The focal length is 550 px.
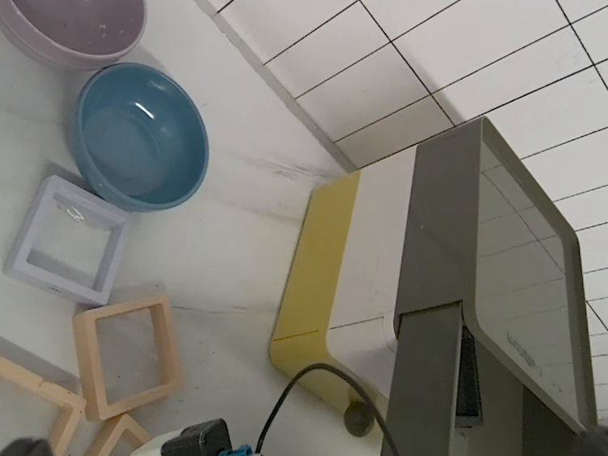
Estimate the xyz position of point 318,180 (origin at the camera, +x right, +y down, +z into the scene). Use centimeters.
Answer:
(1.9, -5.7, 66.7)

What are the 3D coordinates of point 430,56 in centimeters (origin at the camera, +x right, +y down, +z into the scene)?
(13.9, -17.6, 57.9)

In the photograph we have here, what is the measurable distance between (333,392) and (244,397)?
89 mm

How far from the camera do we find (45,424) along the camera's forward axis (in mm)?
381

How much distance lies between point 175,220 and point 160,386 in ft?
0.44

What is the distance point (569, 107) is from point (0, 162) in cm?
54.4

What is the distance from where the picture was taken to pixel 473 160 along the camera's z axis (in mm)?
471

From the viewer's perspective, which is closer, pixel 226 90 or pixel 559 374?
pixel 559 374

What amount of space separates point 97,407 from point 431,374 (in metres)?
0.23

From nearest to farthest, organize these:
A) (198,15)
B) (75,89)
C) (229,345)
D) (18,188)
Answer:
(18,188) → (75,89) → (229,345) → (198,15)

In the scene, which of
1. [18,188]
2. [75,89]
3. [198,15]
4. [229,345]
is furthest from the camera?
[198,15]

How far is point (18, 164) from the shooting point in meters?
0.40

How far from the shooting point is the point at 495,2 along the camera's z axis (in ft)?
1.69

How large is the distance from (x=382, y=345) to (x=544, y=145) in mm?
330

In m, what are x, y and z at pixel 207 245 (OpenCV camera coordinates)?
(-0.090, 0.013, 0.517)

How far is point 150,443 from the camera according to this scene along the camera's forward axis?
30.2 centimetres

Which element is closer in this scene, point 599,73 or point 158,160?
point 158,160

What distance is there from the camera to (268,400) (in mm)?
530

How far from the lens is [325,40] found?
599 mm

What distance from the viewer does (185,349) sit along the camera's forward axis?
0.47m

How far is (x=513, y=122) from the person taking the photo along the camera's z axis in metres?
0.61

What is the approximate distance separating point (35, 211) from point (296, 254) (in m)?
0.27
